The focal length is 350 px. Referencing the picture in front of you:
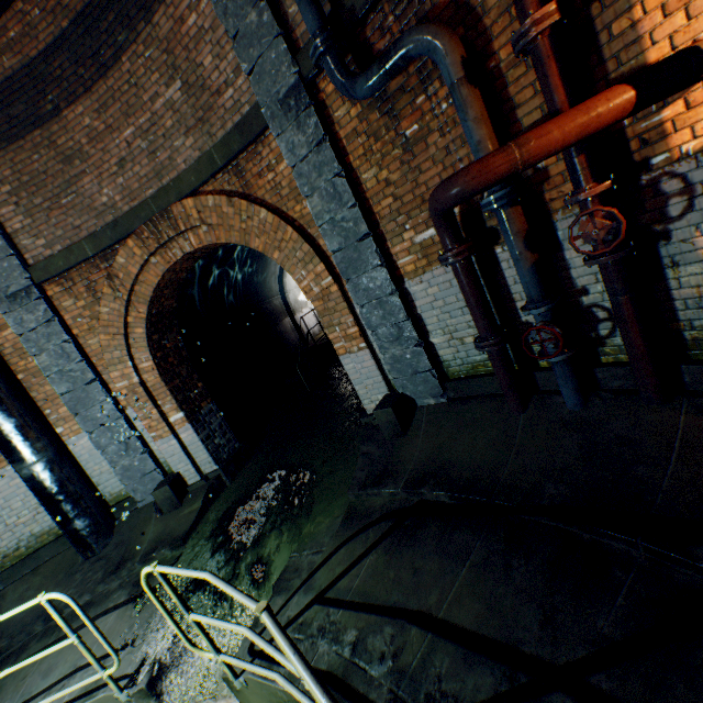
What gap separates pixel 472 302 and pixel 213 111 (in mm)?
4352

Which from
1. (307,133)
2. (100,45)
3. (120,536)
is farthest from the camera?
(120,536)

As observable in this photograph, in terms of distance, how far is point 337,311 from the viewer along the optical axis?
16.7 feet

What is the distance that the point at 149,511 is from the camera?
6.36 metres

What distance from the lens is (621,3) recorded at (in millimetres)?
2256

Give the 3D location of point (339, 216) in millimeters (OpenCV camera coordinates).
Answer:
(-144, -1679, 4387)

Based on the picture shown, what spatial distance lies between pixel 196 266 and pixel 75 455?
445 cm

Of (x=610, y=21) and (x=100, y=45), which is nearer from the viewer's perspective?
(x=610, y=21)

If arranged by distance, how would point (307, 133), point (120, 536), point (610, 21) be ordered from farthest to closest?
point (120, 536) > point (307, 133) > point (610, 21)

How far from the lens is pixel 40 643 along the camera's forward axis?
15.6ft

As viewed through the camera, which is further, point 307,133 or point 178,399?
point 178,399

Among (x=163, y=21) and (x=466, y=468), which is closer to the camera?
(x=466, y=468)

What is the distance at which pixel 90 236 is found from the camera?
5707 mm

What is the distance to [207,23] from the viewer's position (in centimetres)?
439

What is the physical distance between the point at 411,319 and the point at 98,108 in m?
5.65

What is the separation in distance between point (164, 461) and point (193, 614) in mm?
4467

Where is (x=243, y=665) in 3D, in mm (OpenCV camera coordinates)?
(-840, 2434, 2729)

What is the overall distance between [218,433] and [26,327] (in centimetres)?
360

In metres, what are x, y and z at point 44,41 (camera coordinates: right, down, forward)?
(-4.47, -4.52, 5.12)

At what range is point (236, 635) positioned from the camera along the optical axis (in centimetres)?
388

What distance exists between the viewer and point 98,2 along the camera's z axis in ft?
15.8

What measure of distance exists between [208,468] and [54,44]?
23.3 feet

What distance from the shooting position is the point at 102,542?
6.03m
